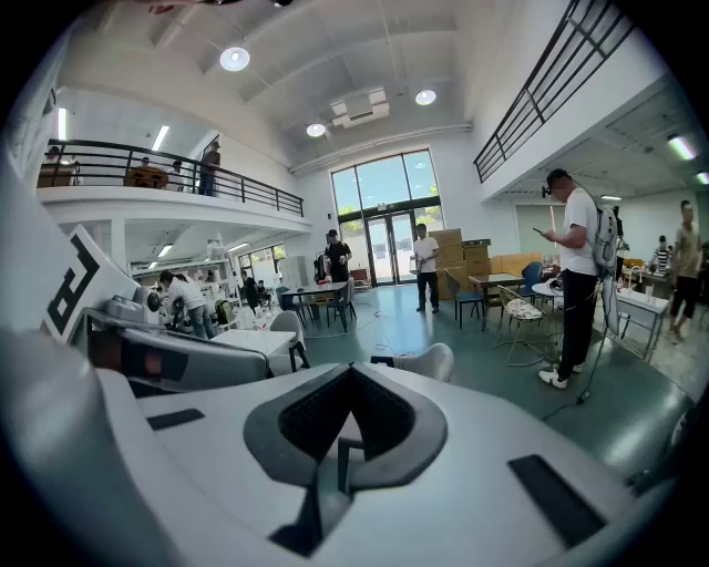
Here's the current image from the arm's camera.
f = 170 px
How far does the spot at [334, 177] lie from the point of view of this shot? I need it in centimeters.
578.9 cm
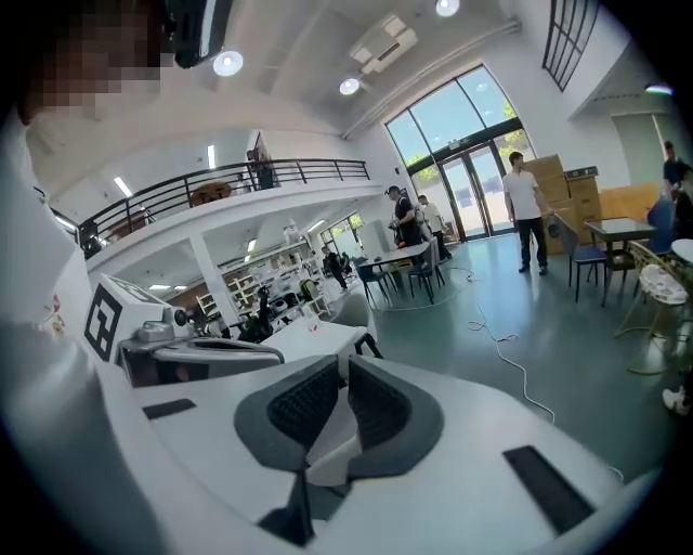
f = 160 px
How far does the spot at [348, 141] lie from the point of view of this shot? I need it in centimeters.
515.1 cm
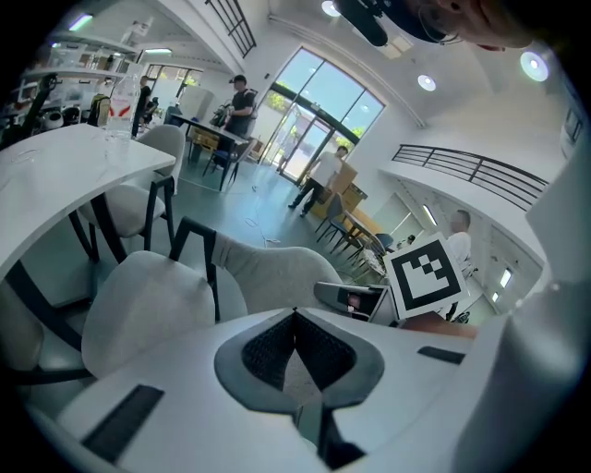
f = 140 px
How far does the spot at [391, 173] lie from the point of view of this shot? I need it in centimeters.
368.4 cm
